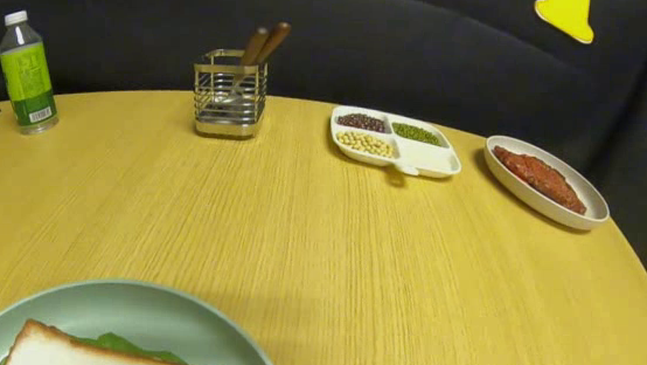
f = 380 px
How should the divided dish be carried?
Keep it level so nothing spills.

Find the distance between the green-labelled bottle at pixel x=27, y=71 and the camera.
0.393 metres

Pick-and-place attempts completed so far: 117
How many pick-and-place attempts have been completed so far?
So far, 117 pick-and-place attempts have been completed.

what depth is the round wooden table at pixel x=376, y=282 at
0.275 metres

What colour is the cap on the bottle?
The bottle's cap is white.

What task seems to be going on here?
Setting out or sorting food on a table.

